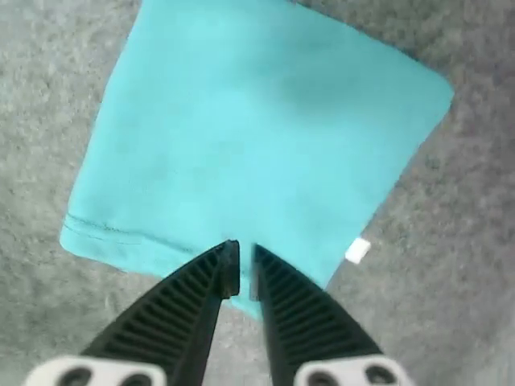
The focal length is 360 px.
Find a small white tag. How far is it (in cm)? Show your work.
Position in the image: (357, 252)
Opposite edges: (350, 261), (364, 240)
Apparent span = √((364 - 350)² + (261 - 240)²) = 25 px
Real span ≈ 1.6 cm
Depth = focal length × real span / apparent span = 360 × 1.6 / 25 = 23.0 cm
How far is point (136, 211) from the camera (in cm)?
22.3
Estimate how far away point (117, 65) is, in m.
0.199
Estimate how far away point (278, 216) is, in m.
0.215
